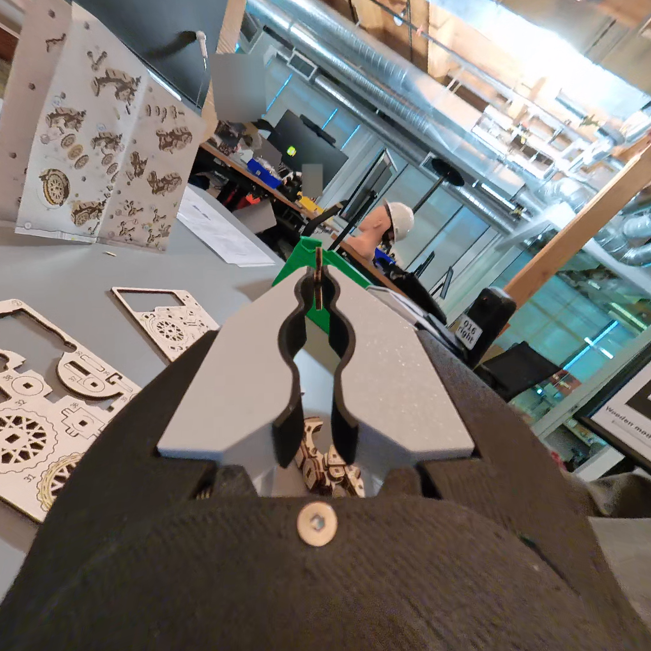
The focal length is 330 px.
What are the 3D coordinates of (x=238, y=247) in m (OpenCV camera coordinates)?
(-0.170, -0.158, 0.630)

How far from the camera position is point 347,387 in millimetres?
79

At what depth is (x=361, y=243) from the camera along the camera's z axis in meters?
1.884

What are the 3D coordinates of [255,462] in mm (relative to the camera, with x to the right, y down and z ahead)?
(-14, 27, 70)

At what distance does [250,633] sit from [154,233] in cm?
40.0

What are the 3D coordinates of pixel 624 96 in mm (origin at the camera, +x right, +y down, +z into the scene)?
(1890, -1468, 1990)

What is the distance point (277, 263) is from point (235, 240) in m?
0.114

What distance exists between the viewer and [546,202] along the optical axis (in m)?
4.141

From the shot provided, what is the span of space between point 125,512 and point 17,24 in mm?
329

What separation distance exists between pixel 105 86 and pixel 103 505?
320 millimetres

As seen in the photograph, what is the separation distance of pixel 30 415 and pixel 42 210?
0.558 feet

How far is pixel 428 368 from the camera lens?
0.277 feet

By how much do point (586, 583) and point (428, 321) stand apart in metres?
0.374

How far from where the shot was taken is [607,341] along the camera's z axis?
16.672 feet

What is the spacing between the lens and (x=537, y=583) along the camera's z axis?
0.157 ft

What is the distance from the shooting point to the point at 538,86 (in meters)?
3.213

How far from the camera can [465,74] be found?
13.280 ft

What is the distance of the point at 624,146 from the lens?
251.9 centimetres
